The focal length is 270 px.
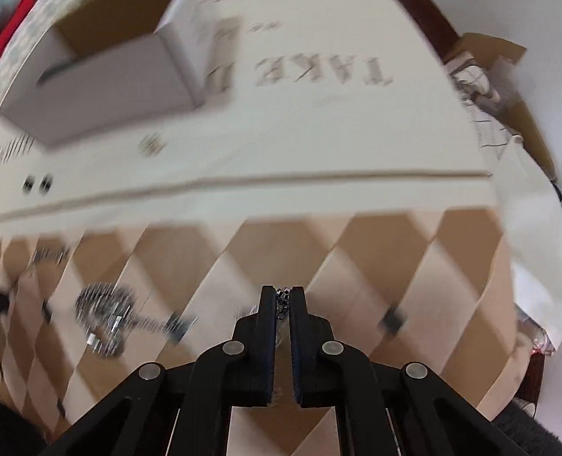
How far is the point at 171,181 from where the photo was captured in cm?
15.8

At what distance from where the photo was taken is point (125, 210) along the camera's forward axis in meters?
0.156

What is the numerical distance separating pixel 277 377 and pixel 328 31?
25.4cm

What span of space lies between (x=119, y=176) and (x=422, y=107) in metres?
0.219

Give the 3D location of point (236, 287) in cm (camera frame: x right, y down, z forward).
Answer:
(-2.4, 3.2, 14.2)

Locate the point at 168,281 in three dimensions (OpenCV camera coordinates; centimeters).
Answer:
(-6.5, 3.1, 14.5)

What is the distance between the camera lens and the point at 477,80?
39.5 cm

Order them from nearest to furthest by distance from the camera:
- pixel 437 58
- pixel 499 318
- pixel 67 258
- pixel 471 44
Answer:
pixel 499 318 < pixel 67 258 < pixel 437 58 < pixel 471 44

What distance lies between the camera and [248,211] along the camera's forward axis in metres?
0.151

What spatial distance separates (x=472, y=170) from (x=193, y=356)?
0.212 metres

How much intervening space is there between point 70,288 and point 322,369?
0.179m

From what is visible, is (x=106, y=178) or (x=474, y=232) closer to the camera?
(x=474, y=232)

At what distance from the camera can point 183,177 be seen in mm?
158

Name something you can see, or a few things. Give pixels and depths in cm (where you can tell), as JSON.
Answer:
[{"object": "paper-filled box", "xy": [491, 76], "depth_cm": 42.6}, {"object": "beaded silver bracelet", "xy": [283, 307]}]

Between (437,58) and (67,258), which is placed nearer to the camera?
(67,258)

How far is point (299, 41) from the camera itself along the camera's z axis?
179 mm

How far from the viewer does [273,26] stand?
0.610 ft

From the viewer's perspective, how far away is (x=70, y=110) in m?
0.142
